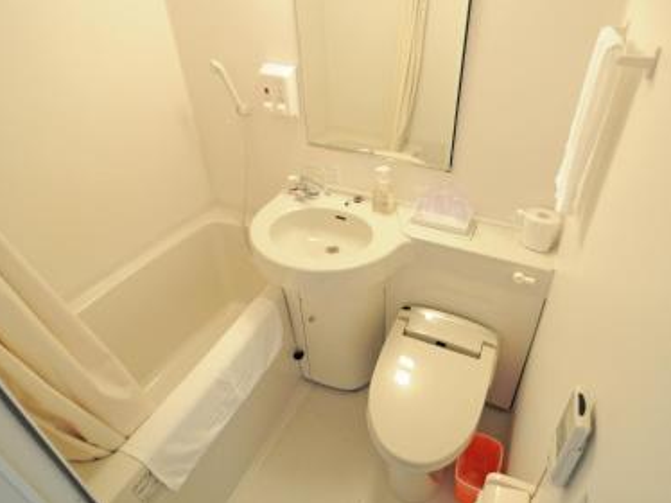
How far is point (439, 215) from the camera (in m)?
1.387
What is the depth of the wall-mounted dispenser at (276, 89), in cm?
141.0
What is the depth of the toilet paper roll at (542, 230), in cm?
123.6
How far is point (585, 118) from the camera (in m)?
0.785
